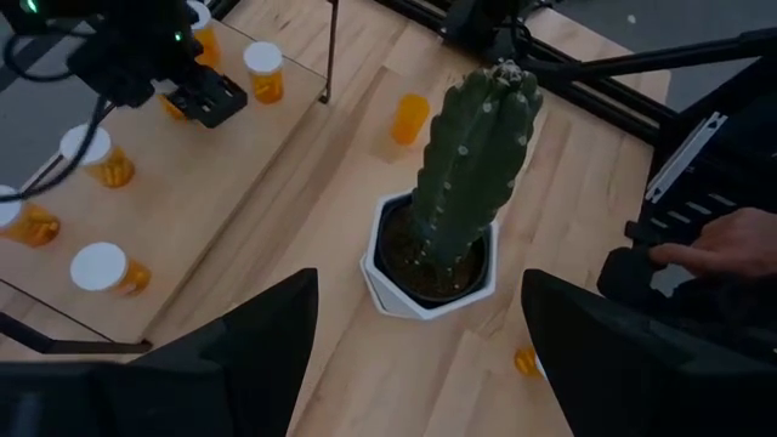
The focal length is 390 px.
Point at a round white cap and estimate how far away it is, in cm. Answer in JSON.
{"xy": [98, 266], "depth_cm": 35.4}
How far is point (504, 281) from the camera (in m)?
0.545
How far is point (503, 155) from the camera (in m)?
0.219
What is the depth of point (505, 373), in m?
0.504
